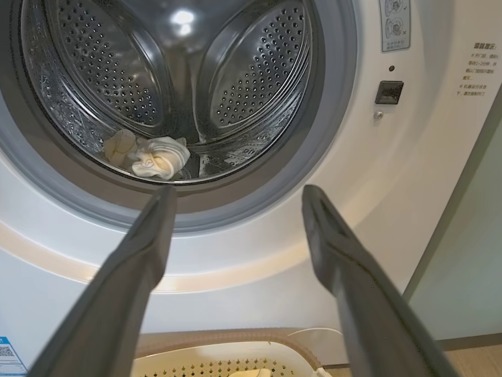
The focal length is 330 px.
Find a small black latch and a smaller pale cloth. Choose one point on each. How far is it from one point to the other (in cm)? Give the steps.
Small black latch: pixel (388, 95), depth ≈ 29.6 cm
Smaller pale cloth: pixel (161, 155), depth ≈ 40.8 cm
Offset across the image ≈ 23.8 cm
Depth offset = 40.8 − 29.6 = 11.2 cm
Total distance = √(offset across the image² + depth offset²) = √(23.8² + 11.2²) = 26.3 cm
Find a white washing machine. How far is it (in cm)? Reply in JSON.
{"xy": [370, 17], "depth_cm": 25.9}
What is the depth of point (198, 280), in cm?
40.0
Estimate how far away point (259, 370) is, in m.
0.457
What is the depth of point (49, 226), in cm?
34.7
